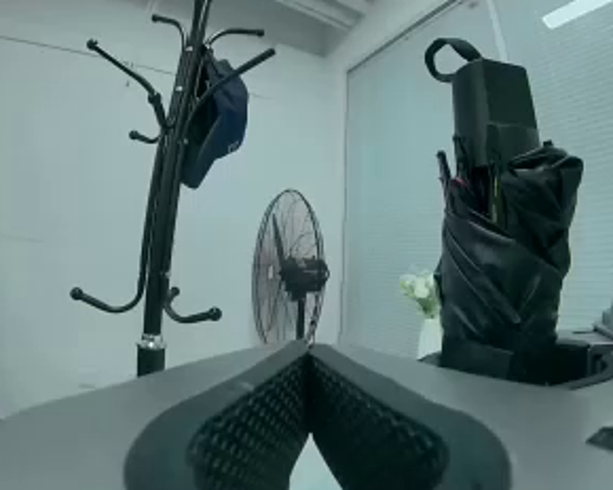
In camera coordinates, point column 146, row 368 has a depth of 54 centimetres.
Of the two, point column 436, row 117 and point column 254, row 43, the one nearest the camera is point column 436, row 117.
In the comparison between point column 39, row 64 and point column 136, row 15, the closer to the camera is point column 39, row 64.
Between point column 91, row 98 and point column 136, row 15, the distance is 66 centimetres.
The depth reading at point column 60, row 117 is 146 centimetres.
